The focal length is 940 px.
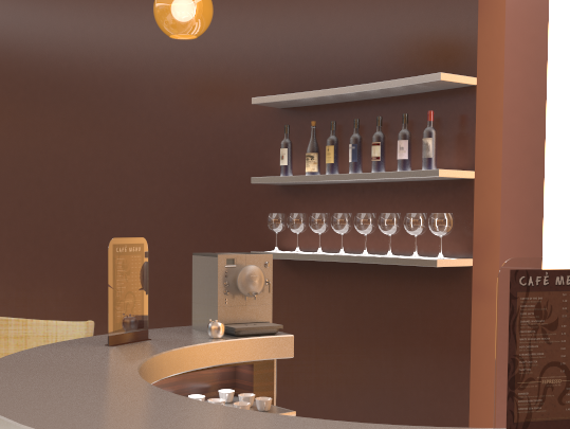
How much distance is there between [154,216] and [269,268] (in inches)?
84.0

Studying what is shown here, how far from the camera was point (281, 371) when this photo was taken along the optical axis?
5.51 metres

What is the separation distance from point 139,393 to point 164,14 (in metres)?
2.55

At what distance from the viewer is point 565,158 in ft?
16.8

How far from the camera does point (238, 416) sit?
2285mm

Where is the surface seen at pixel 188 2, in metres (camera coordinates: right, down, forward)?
(-0.47, -1.02, 4.63)

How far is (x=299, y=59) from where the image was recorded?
5452 mm

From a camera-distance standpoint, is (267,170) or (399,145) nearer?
(399,145)

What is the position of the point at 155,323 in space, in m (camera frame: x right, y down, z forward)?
(-0.84, 0.71, 6.06)

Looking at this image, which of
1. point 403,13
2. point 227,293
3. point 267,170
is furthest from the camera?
point 267,170

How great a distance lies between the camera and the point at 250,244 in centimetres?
567

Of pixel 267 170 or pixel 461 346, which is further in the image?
pixel 267 170

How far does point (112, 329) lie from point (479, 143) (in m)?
2.05

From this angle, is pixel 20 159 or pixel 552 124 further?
pixel 20 159

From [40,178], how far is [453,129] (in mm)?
3092

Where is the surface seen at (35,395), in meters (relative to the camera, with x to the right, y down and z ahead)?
(-0.68, 0.50, 2.53)

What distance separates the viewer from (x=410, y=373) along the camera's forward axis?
486cm

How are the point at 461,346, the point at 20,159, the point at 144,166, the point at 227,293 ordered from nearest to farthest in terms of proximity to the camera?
the point at 227,293 < the point at 461,346 < the point at 144,166 < the point at 20,159

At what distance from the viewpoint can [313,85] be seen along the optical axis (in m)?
5.38

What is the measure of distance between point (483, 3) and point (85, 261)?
3.17 metres

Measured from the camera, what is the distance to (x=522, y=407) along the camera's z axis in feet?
6.13

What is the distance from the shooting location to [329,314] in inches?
208

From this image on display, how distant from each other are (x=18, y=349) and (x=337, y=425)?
3.72m
